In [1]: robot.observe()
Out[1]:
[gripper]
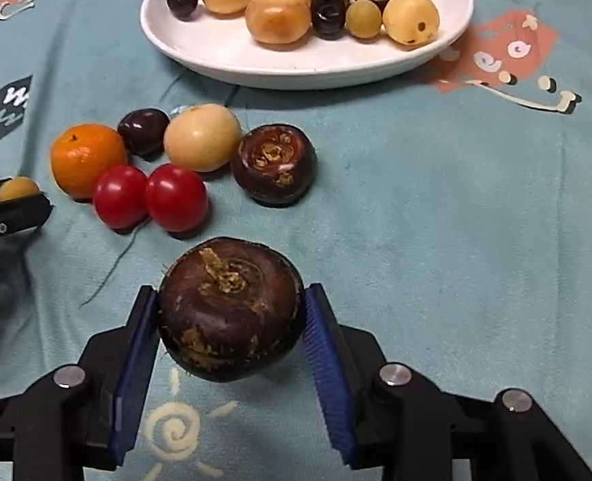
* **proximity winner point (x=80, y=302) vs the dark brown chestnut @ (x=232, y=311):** dark brown chestnut @ (x=232, y=311)
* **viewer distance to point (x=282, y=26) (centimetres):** 24.8
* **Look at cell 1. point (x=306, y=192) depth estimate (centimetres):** 20.7
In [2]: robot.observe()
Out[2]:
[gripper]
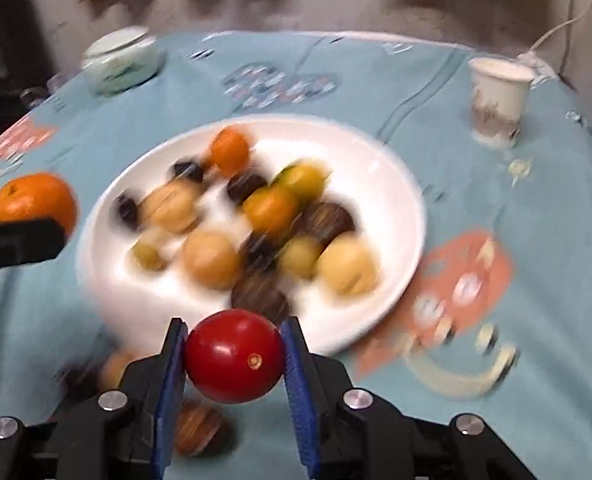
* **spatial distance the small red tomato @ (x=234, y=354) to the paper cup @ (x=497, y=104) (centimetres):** 35.4
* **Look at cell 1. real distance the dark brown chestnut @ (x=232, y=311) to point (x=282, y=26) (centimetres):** 21.2
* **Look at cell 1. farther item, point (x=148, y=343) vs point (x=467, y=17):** point (x=467, y=17)
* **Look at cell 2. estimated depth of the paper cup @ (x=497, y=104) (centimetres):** 32.1
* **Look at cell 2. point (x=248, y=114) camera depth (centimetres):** 43.4
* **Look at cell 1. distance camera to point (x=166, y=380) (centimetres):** 16.0
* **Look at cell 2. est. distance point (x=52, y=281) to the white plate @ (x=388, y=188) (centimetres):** 28.8
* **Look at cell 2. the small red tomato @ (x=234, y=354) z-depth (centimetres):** 10.1
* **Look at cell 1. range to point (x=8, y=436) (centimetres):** 5.8
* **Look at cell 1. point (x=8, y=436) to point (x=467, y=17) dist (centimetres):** 29.8
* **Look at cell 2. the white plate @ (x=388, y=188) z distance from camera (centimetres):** 28.9
